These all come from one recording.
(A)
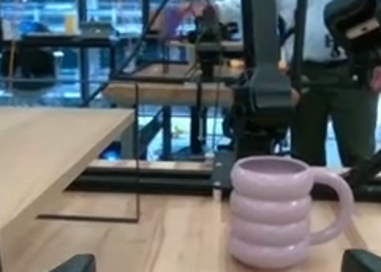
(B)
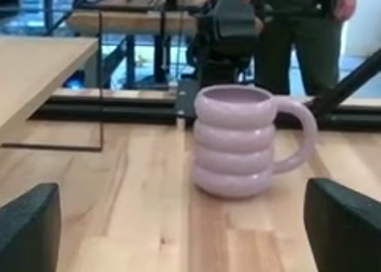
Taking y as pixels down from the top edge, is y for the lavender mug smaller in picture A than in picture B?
No.
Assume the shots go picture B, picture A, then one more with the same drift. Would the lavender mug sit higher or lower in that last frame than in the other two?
Lower.
